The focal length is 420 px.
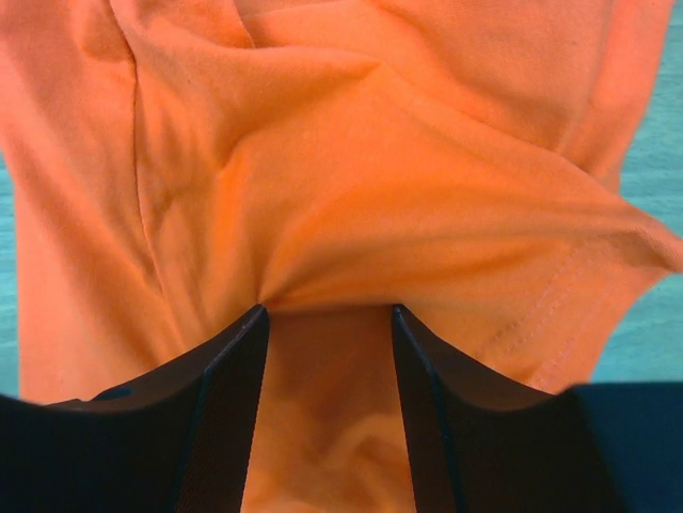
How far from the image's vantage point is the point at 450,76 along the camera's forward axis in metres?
0.13

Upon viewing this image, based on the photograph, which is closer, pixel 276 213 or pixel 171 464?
pixel 171 464

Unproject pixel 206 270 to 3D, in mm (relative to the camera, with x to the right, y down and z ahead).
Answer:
(-48, 4, 146)

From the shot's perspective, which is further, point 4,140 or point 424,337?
point 4,140

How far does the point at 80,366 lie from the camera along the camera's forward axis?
15.5 cm

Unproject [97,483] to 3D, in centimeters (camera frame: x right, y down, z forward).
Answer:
(-3.3, 3.0, 5.5)

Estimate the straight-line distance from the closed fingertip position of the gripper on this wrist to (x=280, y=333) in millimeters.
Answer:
19

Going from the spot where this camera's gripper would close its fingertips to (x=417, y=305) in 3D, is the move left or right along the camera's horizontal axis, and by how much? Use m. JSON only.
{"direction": "right", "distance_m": 0.032}

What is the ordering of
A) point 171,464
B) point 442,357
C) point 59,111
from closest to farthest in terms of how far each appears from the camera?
point 171,464
point 442,357
point 59,111

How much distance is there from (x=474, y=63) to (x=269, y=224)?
8.4 cm

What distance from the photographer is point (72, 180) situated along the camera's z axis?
0.447 ft

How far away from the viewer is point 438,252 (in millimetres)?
142

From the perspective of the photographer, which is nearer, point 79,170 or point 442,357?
point 442,357

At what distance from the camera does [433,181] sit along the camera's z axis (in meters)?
0.14

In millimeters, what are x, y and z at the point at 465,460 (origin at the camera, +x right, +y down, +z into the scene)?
(18, 29, 61)

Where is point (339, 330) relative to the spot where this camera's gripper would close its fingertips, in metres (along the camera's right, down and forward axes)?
(0.004, 0.006, 0.003)

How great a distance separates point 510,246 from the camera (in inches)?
5.56

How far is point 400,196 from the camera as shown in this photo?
13.9cm

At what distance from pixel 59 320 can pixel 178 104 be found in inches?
3.63

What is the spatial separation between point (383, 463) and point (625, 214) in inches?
4.83

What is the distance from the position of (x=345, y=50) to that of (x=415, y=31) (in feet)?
0.08

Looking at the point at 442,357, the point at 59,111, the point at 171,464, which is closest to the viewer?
the point at 171,464

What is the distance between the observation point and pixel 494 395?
7.1 centimetres

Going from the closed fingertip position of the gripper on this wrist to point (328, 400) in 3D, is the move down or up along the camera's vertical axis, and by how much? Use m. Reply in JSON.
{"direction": "down", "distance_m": 0.034}

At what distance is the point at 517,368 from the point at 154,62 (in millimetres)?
158

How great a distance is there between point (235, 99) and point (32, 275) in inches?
4.09

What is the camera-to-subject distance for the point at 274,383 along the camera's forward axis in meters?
0.16
